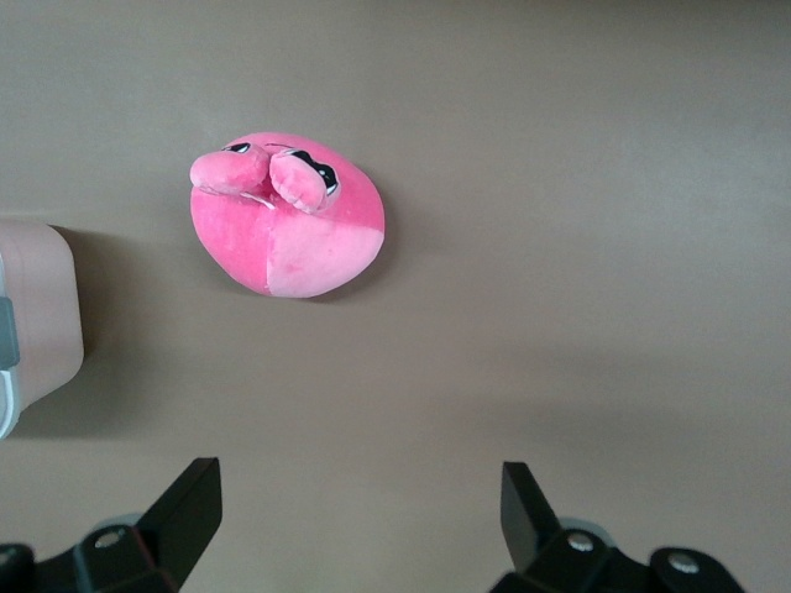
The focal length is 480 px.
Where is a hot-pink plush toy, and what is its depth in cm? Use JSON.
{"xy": [289, 216], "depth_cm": 41.3}
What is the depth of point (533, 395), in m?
0.572
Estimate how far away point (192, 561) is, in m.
0.127
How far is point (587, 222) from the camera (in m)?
0.540
